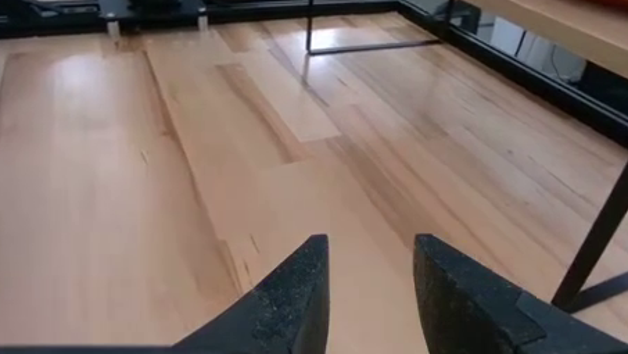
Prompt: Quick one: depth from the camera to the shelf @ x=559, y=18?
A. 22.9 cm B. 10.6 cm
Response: A

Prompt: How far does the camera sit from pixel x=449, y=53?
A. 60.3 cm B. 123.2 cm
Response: A

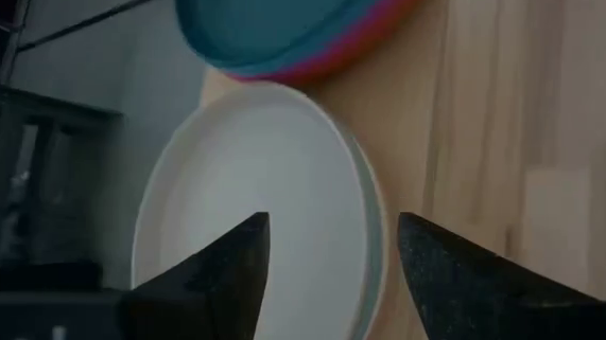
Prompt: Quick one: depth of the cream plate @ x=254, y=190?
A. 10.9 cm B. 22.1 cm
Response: B

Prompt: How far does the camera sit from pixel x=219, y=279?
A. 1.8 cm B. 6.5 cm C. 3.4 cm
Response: B

